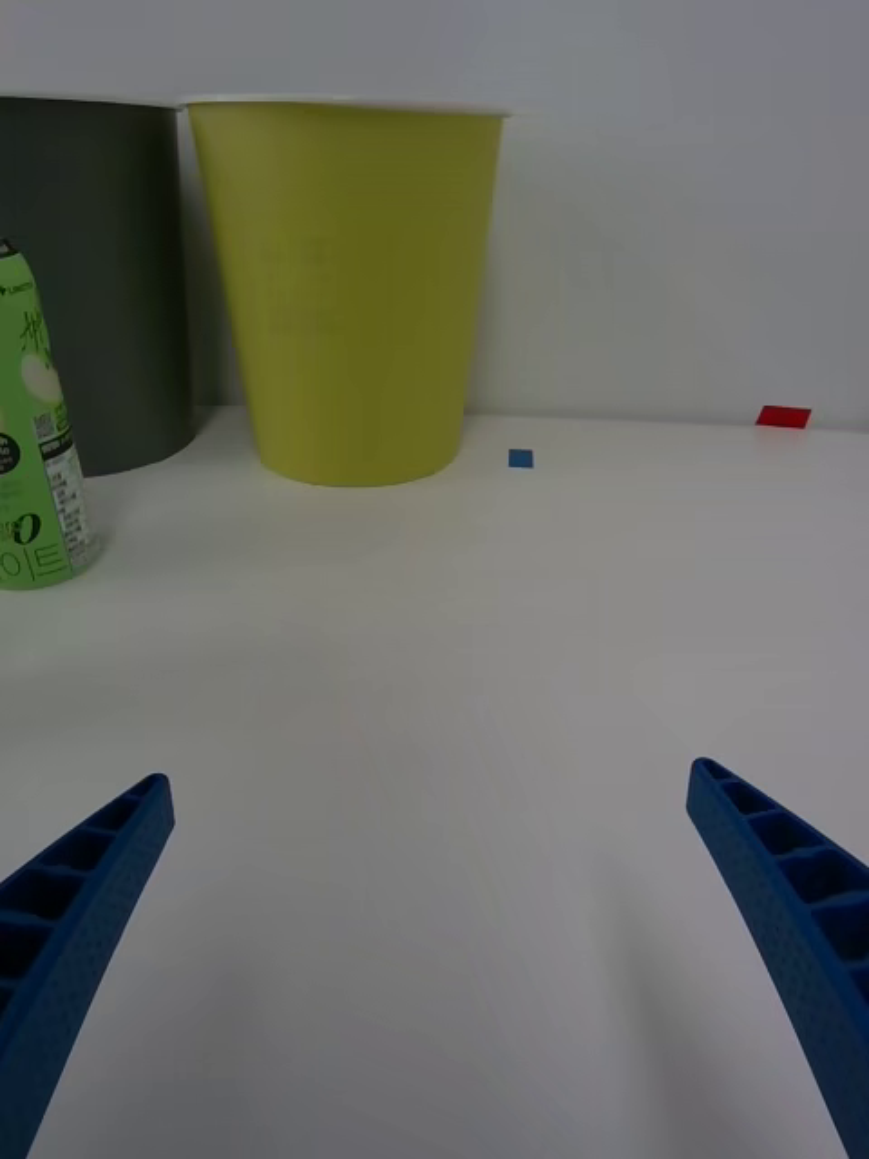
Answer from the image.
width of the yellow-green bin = 166mm
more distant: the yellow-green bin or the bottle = the yellow-green bin
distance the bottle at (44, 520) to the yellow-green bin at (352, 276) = 222mm
